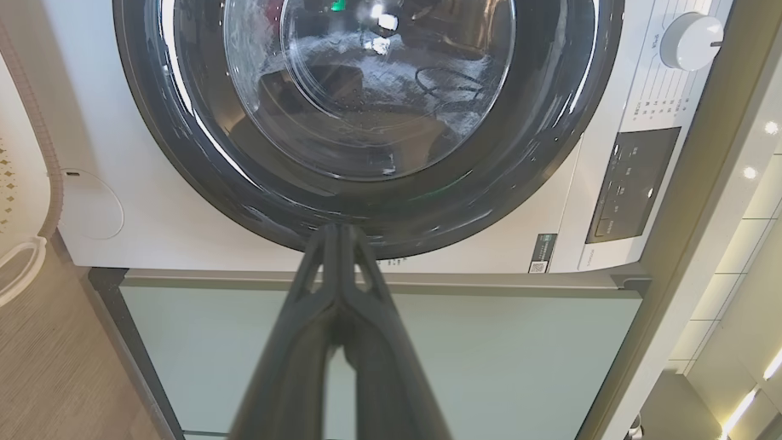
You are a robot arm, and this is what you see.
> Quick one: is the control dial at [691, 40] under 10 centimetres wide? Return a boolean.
true
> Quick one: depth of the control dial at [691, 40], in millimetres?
406 millimetres
